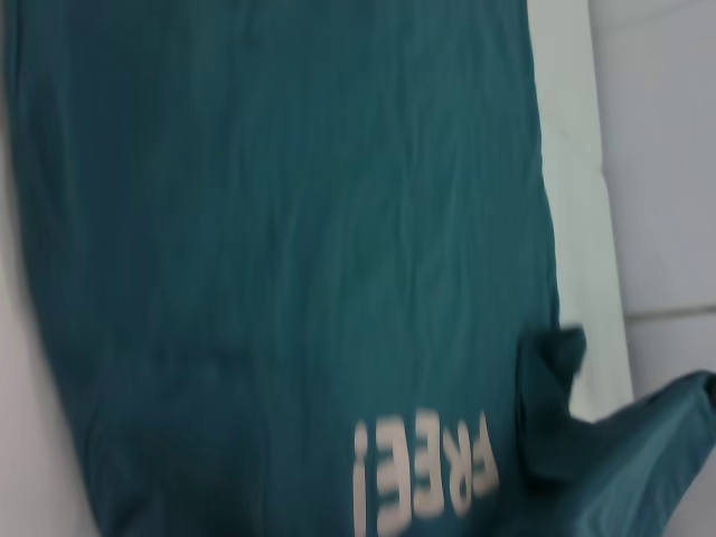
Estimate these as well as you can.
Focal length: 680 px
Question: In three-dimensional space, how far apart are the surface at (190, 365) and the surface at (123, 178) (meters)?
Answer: 0.074

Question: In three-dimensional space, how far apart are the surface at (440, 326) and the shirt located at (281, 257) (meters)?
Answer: 0.162

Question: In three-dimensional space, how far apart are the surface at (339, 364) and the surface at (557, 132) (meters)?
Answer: 0.501

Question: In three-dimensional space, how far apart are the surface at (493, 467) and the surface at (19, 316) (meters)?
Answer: 0.345

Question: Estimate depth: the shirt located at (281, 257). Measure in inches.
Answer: 12.2

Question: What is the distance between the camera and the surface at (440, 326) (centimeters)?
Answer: 43.9

